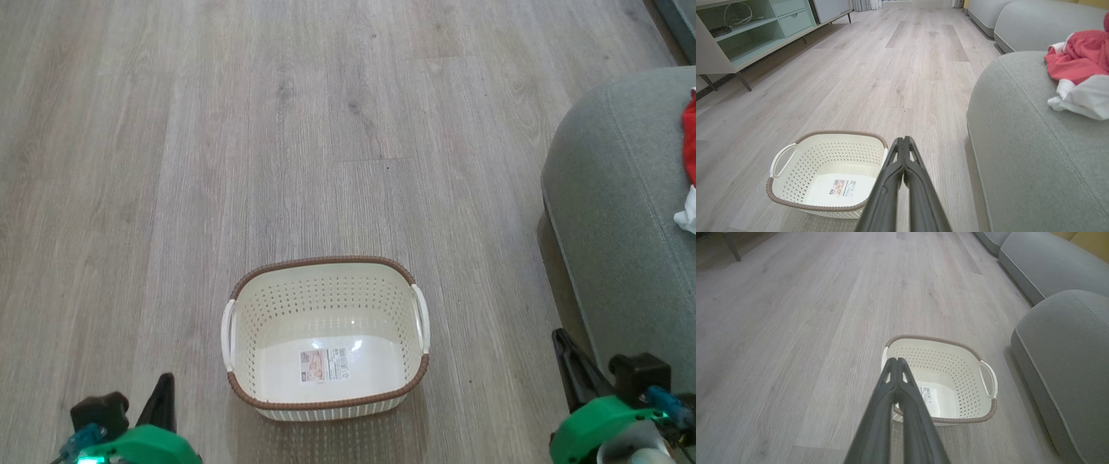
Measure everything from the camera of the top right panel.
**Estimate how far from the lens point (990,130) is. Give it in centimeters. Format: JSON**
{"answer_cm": 39}

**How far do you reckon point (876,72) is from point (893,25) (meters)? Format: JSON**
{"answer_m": 1.48}

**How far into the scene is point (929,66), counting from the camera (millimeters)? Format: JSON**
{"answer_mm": 1215}

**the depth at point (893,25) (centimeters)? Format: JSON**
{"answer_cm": 228}

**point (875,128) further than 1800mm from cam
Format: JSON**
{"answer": false}

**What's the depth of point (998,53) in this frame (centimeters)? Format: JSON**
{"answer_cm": 134}

